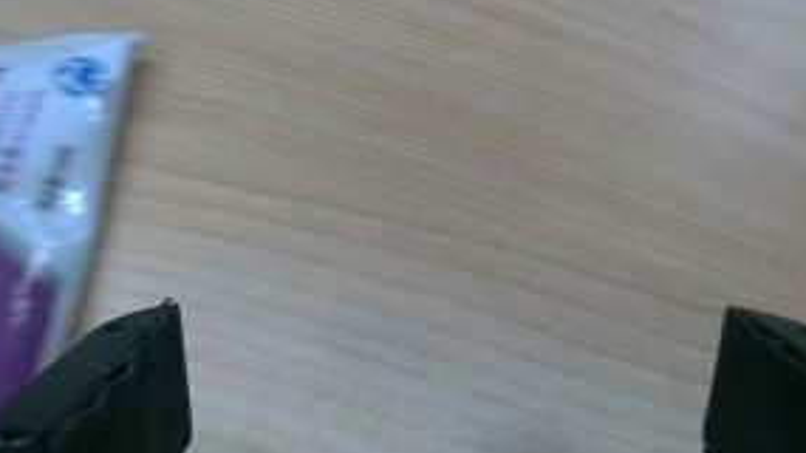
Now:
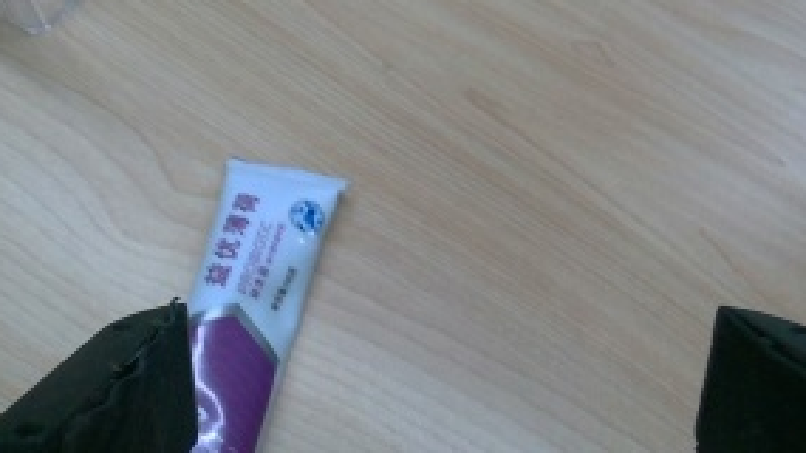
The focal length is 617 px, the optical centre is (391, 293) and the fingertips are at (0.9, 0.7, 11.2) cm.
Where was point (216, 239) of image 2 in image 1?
out of view
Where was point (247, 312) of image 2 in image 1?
out of view
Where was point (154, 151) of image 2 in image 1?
out of view
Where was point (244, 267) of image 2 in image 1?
out of view
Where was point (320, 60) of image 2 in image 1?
out of view
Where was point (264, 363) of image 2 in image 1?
[17, 279]
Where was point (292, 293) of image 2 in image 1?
[75, 184]
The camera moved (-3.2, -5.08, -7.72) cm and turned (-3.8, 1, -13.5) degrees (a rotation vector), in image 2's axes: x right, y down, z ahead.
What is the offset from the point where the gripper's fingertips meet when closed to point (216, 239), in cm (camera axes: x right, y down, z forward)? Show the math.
In image 1: out of view, so can't triangulate
Depth by eye ≈ 20.9 cm
Right of the camera = (x - centre x) * depth / focal length = (216 - 391) * 20.9 / 617 = -5.9 cm
Down from the camera = (y - centre y) * depth / focal length = (239 - 293) * 20.9 / 617 = -1.8 cm
From the fingertips = (right, down, depth) - fingertips = (-5.9, -1.8, 20.9) - (0.9, 0.7, 11.2) = (-6.8, -2.5, 9.7) cm
Is that point where the fingertips would close? no
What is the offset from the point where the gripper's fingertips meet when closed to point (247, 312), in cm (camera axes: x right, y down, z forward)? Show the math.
In image 1: out of view, so can't triangulate
Depth by eye ≈ 20.2 cm
Right of the camera = (x - centre x) * depth / focal length = (247 - 391) * 20.2 / 617 = -4.7 cm
Down from the camera = (y - centre y) * depth / focal length = (312 - 293) * 20.2 / 617 = 0.6 cm
From the fingertips = (right, down, depth) - fingertips = (-4.7, 0.6, 20.2) - (0.9, 0.7, 11.2) = (-5.6, -0.1, 9.0) cm
Is that point where the fingertips would close? no
